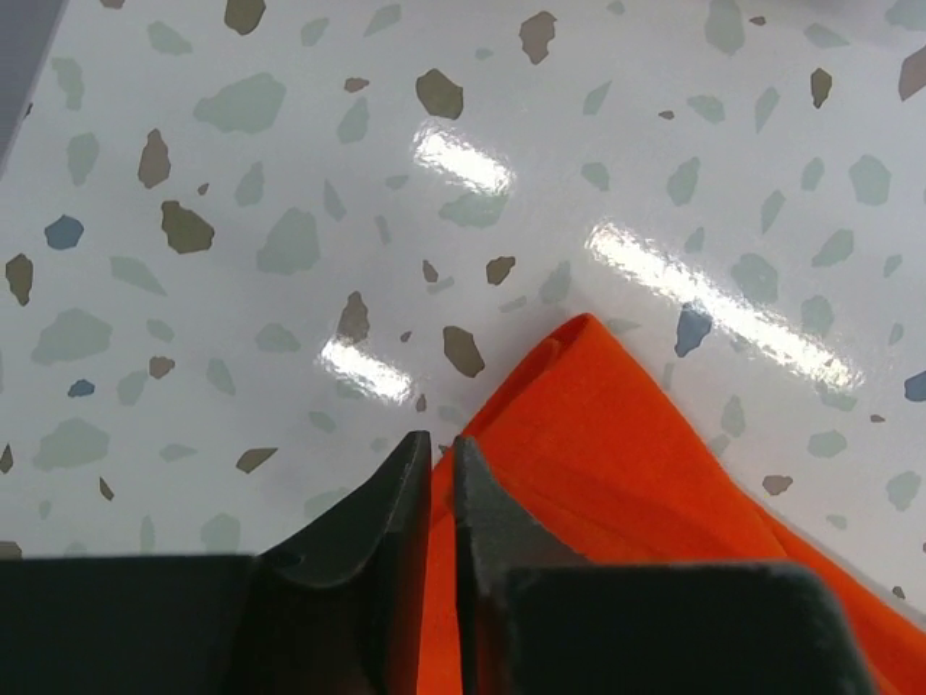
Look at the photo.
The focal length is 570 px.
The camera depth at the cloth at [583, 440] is 205 mm.
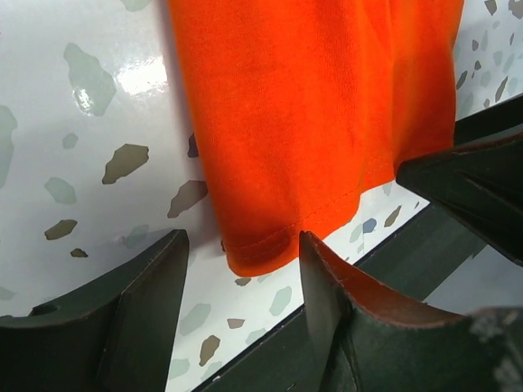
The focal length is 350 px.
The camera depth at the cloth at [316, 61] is 143 mm.
